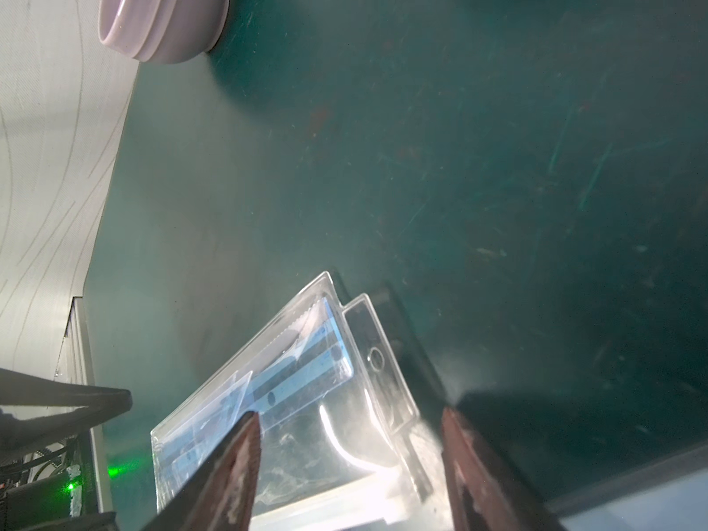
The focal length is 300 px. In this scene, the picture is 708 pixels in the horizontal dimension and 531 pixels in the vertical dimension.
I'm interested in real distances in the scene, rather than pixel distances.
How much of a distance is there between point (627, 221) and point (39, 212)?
2.145 feet

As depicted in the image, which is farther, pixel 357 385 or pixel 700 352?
pixel 357 385

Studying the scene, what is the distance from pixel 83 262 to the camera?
0.51 meters

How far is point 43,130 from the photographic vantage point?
393mm

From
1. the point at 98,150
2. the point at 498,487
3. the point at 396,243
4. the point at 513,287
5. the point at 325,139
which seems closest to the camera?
the point at 498,487

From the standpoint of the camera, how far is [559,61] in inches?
3.63

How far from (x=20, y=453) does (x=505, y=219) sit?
10.10 inches

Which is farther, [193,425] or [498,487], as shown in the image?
[193,425]

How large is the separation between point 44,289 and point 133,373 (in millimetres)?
364

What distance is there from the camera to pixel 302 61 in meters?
0.17

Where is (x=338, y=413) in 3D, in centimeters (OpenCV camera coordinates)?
(-0.7, 6.0, 13.2)

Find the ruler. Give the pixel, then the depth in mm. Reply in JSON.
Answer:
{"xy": [303, 367], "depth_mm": 148}

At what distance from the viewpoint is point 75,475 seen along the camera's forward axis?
0.34m

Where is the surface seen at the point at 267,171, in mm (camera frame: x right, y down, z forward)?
(-54, -55, 184)

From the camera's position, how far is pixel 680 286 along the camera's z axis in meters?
0.07

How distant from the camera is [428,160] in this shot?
116 millimetres

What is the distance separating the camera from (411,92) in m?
0.12

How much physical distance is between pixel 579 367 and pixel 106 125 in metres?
0.59
